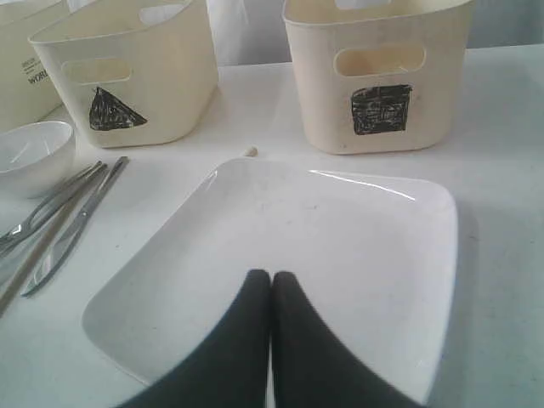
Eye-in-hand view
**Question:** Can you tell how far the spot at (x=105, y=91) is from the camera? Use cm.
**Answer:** 49.2 centimetres.

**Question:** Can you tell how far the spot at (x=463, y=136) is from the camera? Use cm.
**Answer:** 43.6 centimetres.

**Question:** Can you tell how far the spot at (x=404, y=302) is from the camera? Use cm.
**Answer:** 28.6 centimetres.

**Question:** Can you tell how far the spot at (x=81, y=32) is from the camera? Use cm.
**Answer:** 58.5 centimetres.

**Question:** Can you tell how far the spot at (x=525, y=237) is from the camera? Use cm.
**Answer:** 31.3 centimetres.

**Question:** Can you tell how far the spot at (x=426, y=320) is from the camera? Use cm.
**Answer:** 27.1 centimetres.

